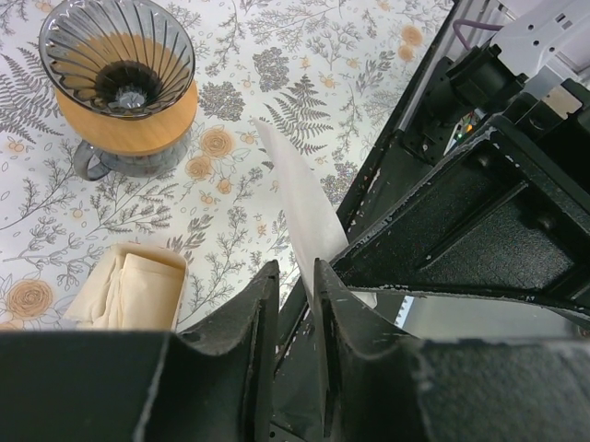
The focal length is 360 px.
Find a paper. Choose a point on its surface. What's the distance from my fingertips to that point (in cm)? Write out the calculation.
Where the fingertips would meet: at (295, 269), depth: about 14.9 cm
Paper: at (316, 232), depth: about 16.0 cm
Forward = object depth - fingertip depth = 16.0 - 14.9 = 1.1 cm
Right of the fingertips: about 0.9 cm
Down from the fingertips: about -1.5 cm
Distance = sqrt(forward^2 + right^2 + down^2) = sqrt(1.1^2 + 0.9^2 + (-1.5)^2) = 2.1 cm
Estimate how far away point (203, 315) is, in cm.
40.9
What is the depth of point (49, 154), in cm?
39.3
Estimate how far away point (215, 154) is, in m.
0.452
